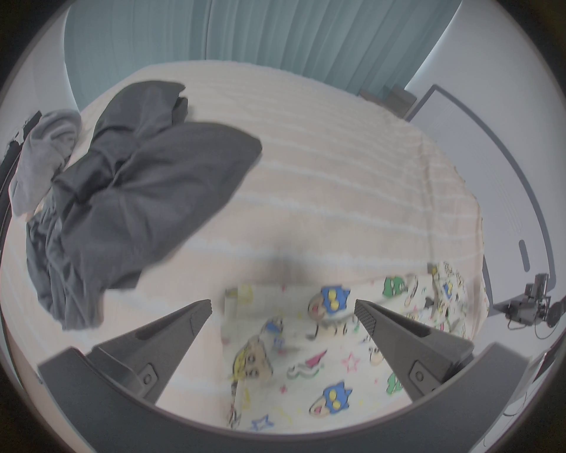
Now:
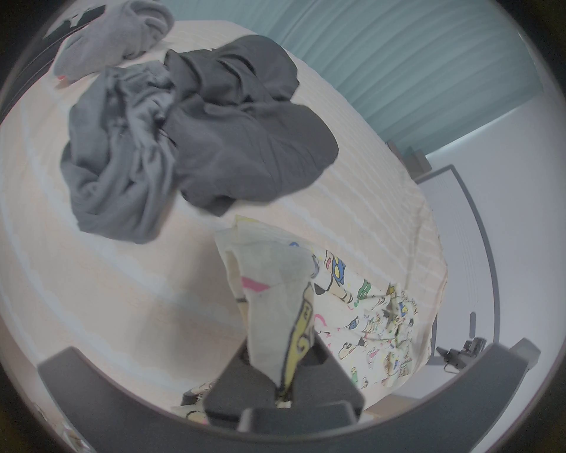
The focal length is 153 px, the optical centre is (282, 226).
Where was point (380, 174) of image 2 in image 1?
[352, 131]
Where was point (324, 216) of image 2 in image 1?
[253, 233]
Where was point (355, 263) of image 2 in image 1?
[322, 274]
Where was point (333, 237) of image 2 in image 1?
[274, 254]
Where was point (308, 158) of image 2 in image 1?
[204, 176]
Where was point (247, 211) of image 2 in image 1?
[153, 274]
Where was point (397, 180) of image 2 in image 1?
[381, 126]
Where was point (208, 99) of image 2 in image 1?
[86, 194]
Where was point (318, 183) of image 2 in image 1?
[239, 193]
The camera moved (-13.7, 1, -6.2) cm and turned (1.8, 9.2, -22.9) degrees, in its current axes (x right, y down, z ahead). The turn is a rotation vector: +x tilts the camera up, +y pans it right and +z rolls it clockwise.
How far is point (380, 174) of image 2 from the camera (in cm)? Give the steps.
Same point in image 1: (352, 131)
Lens distortion: too large to triangulate
Depth by eye ~ 53.9 cm
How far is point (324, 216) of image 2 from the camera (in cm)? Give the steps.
Same point in image 1: (253, 233)
Lens distortion: small
With the camera's turn undone = (253, 233) rotated by (-1.8, -9.2, 22.9) degrees = (226, 221)
Disparity in x = 226 - 324 = -98 px
Pixels from centre = 226 - 282 = -56 px
Depth = (focal length * move right - pixels from centre * move ahead) / disparity = (153 * (-13.7) - (-56) * (-6.2)) / (-98) = (-2096.1 - 347.2) / (-98) = -2443.3 / (-98) = 24.9 cm
